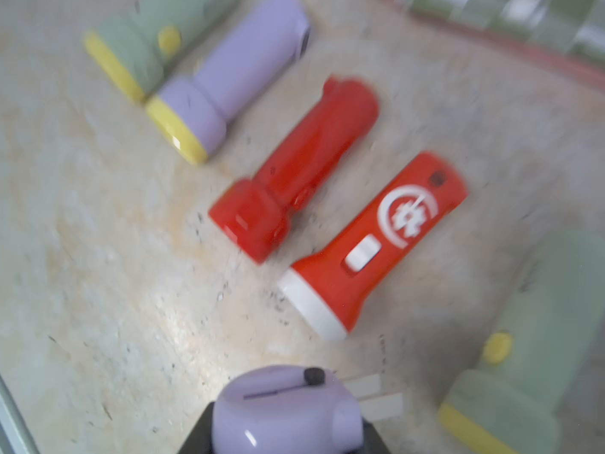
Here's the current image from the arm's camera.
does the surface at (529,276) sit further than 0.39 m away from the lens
No.
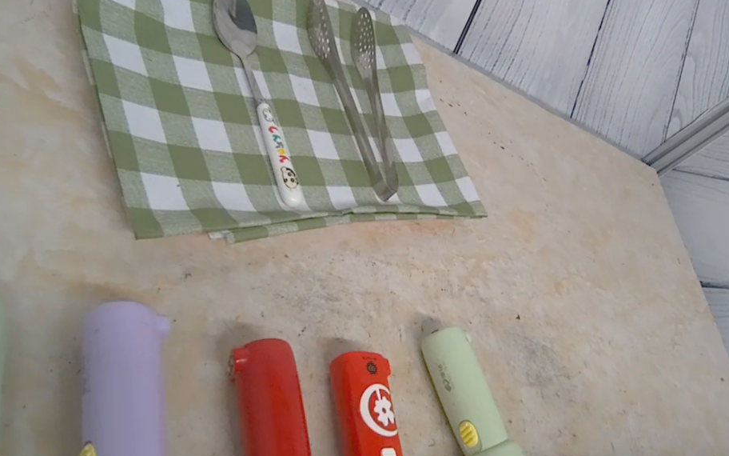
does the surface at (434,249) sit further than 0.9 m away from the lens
No.
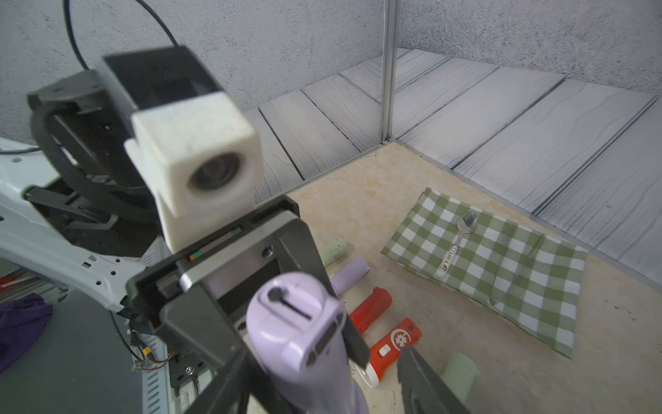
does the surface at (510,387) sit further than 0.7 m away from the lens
No.
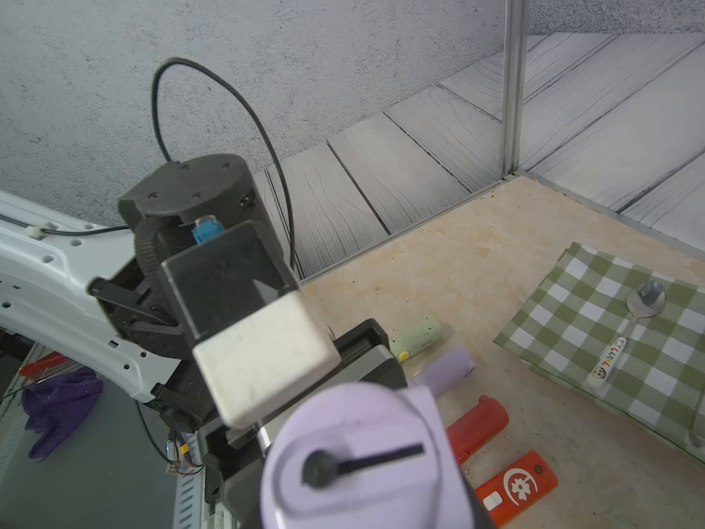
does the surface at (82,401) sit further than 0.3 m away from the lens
Yes.
